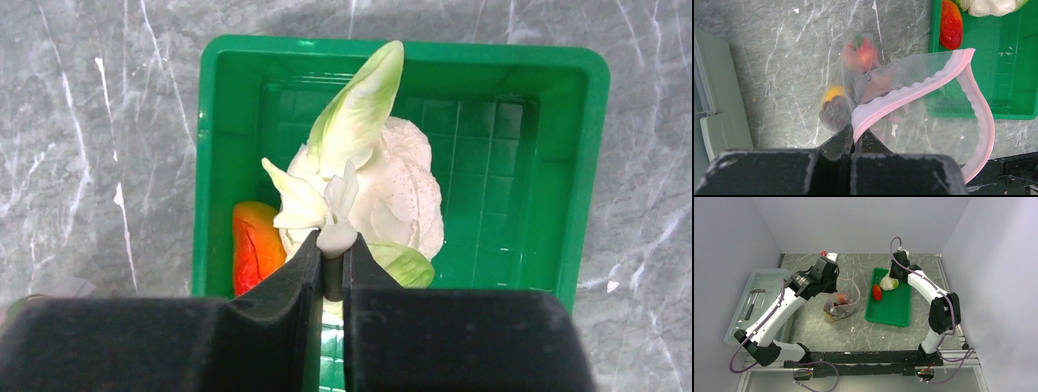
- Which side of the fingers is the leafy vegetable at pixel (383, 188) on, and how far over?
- 0.022 m to the right.
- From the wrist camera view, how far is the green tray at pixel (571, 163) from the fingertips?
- 0.151 m.
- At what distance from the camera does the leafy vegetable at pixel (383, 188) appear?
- 0.180 m.
